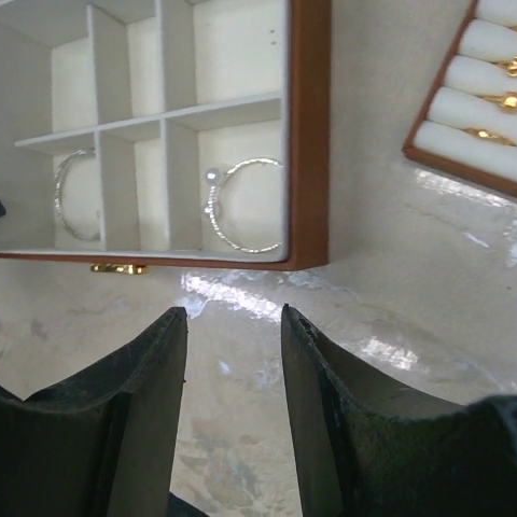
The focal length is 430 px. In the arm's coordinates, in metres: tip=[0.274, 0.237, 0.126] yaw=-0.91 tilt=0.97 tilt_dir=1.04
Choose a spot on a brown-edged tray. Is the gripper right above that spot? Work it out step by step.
Brown-edged tray: pixel (491, 161)
Spot straight below the gripper: (325, 296)
Offset right in the image: about 0.083 m
Offset up in the image: about 0.065 m
Image right, in the arm's axes = (cos(yaw), sin(yaw)) = (cos(-0.91), sin(-0.91)) = (0.614, -0.790)
Image up, in the arm's axes = (-sin(yaw), cos(yaw)) = (0.790, 0.614)
Move = offset right * image right + offset up * image up = 0.083 * (0.614, -0.790) + 0.065 * (0.790, 0.614) = (0.102, -0.026) m
Goal = tip + move = (0.274, 0.237) + (0.102, -0.026) = (0.376, 0.211) m
Distance to move = sqrt(0.102^2 + (-0.026)^2) = 0.105 m
Lined up (within 0.02 m)? 0.105 >= 0.02, so no
